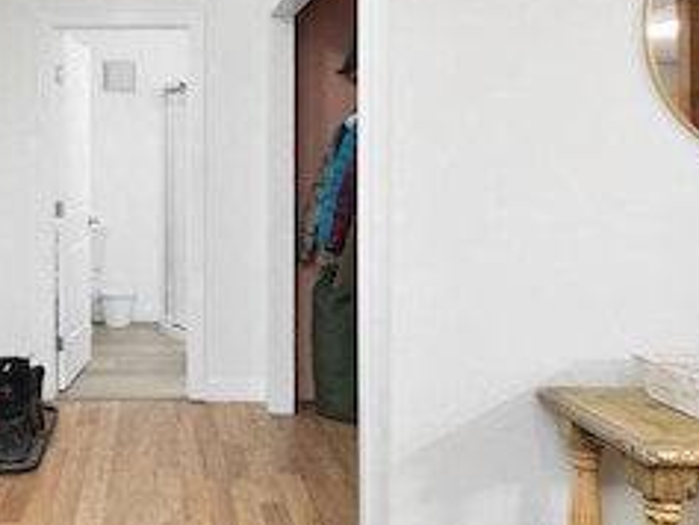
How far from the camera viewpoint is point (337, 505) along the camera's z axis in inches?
138

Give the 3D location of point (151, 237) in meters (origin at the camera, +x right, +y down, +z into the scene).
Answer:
(-1.53, -0.19, 6.77)

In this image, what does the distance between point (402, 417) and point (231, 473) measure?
5.32 feet

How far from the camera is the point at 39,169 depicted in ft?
14.4

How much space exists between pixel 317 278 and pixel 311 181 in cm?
51

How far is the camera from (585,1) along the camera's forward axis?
7.54 feet

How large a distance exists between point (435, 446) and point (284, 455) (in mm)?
1797

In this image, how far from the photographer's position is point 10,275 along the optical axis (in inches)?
174

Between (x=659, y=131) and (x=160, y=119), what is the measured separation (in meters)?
4.83

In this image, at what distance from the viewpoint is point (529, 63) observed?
2284 millimetres

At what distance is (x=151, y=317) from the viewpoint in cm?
679

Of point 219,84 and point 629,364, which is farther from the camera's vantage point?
point 219,84

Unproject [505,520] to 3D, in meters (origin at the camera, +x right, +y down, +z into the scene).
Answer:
(0.35, 0.61, 2.39)

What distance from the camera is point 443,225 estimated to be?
7.49ft

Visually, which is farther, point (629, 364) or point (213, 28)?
point (213, 28)

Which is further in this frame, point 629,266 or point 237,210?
point 237,210

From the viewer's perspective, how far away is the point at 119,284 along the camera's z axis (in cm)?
668

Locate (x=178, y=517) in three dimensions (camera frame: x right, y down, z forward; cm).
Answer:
(-62, 90, 324)

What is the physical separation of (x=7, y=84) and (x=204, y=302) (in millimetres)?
1529

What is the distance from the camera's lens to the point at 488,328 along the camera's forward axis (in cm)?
234

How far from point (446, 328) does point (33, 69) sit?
2.93 m
